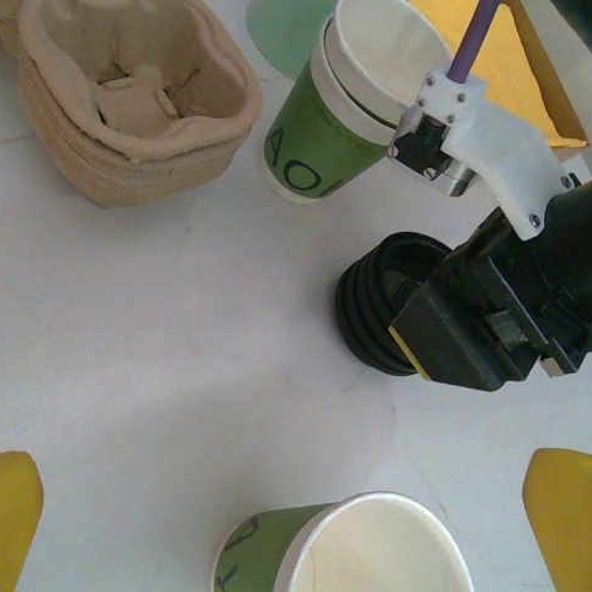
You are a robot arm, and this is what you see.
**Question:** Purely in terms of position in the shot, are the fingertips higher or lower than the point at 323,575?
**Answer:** Higher

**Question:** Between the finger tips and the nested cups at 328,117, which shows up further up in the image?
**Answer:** The nested cups at 328,117

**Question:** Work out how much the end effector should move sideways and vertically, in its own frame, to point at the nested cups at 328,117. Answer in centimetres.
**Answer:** Right by 2.9cm / up by 4.3cm

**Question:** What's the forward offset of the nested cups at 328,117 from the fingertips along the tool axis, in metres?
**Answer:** About 0.228m

